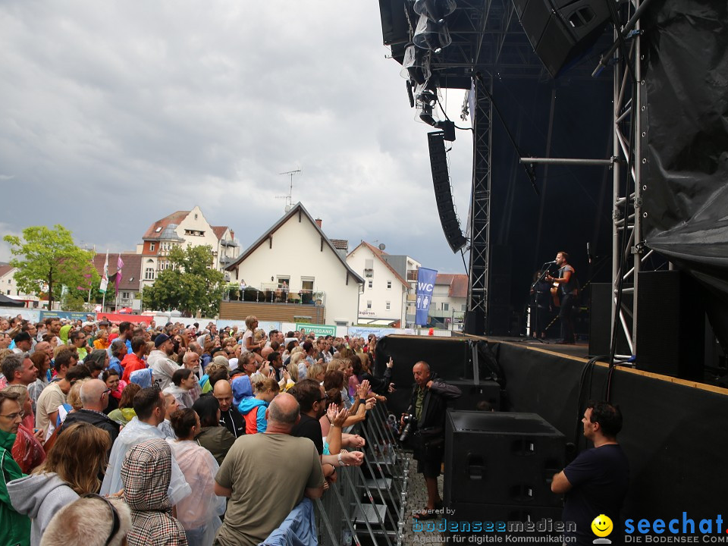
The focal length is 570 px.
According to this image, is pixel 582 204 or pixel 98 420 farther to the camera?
pixel 582 204

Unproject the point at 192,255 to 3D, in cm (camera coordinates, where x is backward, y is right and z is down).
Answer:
(-5324, -1590, -158)

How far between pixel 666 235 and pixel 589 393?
1.50m

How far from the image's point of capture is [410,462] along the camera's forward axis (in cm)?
894

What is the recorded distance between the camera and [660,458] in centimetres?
342

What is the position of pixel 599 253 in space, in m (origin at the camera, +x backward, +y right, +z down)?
(-13.91, 5.68, -0.46)

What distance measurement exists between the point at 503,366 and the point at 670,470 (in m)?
5.04

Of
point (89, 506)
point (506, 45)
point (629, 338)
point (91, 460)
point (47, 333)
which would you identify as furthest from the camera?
point (506, 45)

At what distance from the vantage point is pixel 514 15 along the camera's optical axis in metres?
10.5

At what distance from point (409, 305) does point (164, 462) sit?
71.2 m

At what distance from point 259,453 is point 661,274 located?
110 inches

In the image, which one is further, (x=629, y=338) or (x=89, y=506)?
(x=629, y=338)

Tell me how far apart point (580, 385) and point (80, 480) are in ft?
12.2

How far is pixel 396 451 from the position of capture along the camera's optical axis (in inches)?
344

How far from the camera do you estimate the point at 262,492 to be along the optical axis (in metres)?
3.16

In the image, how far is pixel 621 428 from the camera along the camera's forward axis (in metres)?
3.76

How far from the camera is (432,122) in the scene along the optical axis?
13.5 meters

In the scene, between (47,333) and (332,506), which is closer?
(332,506)

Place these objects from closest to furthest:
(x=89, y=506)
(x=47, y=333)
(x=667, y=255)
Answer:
1. (x=89, y=506)
2. (x=667, y=255)
3. (x=47, y=333)

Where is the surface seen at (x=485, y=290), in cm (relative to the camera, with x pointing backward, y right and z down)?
(-1341, 283, 40)

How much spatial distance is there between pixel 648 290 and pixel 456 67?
954 cm

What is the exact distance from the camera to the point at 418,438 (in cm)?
686

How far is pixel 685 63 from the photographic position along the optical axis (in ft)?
12.7
